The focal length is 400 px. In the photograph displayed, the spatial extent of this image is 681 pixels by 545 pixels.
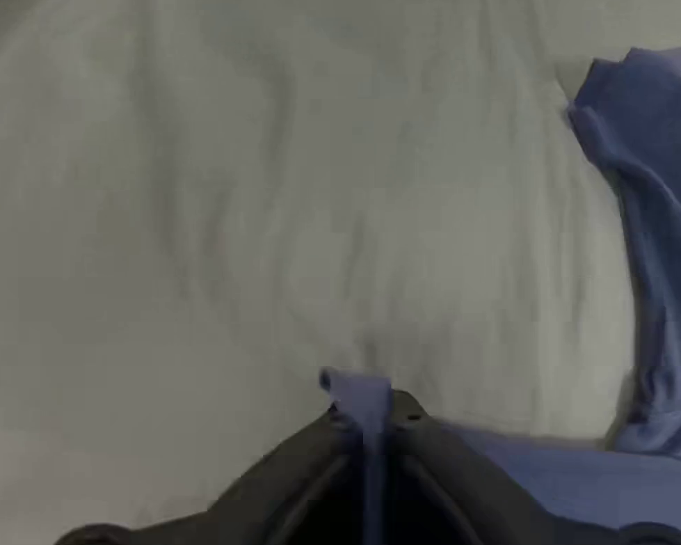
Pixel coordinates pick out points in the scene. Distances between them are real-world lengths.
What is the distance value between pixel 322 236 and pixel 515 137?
0.298 feet

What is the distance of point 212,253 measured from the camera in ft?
0.424

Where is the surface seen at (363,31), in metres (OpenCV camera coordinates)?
(0.010, -0.121, 0.174)

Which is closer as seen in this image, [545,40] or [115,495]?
[115,495]

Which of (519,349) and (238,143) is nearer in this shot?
(519,349)

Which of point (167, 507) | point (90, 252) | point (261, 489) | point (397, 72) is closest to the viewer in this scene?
point (261, 489)

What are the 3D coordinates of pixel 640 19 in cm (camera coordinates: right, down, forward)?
(22.5, -18.8, 19.8)

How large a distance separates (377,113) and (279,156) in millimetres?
44

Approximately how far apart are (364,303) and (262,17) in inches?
6.52

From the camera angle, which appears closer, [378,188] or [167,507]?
[167,507]

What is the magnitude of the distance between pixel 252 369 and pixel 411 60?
149mm

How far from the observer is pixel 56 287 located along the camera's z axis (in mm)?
126

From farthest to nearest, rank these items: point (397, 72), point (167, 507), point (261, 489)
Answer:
point (397, 72)
point (167, 507)
point (261, 489)

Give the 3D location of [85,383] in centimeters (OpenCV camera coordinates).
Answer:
(-8.5, 3.9, 11.3)

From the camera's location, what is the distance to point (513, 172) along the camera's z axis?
0.458 feet

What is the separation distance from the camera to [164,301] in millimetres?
123

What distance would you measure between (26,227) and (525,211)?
20.4cm

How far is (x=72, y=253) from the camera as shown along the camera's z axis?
0.130 metres

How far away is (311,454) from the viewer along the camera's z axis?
82 millimetres

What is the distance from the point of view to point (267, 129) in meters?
0.149

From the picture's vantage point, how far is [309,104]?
0.154 metres

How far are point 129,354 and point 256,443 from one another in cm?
5.0

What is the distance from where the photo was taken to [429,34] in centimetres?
17.3
